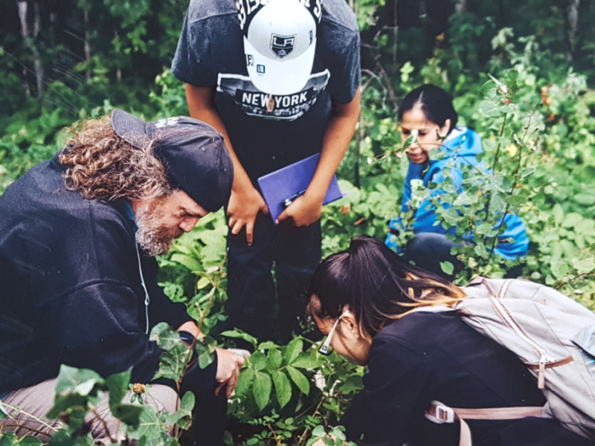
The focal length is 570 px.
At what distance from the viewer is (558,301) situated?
77.4 inches

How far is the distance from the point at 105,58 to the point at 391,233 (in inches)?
59.4

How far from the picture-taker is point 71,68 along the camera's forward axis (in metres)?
2.37

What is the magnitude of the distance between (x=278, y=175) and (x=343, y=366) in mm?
859

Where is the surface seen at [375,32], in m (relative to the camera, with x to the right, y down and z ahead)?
(0.34, -0.83, 2.50)

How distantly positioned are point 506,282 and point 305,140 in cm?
98

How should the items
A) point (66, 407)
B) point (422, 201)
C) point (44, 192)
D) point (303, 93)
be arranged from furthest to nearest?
point (422, 201)
point (303, 93)
point (44, 192)
point (66, 407)

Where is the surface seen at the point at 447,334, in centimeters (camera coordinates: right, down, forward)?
(52, 39, 198)

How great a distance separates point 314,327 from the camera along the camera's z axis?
2606 millimetres

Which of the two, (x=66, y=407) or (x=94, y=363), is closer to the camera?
(x=66, y=407)

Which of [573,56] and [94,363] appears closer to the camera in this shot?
[94,363]

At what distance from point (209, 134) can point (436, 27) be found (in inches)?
48.9

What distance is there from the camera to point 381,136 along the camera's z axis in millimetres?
2659

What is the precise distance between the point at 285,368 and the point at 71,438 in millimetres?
1060

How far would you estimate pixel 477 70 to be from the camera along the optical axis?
2768mm

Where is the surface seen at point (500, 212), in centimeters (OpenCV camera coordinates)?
(88, -4, 248)

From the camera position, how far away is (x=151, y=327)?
2215 mm

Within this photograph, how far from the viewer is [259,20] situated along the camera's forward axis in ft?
6.96

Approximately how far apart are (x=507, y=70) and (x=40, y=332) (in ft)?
7.73

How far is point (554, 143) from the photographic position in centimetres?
326

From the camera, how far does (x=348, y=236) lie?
2700mm

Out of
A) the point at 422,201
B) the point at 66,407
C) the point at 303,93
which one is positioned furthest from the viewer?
the point at 422,201

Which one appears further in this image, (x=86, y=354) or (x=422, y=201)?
(x=422, y=201)
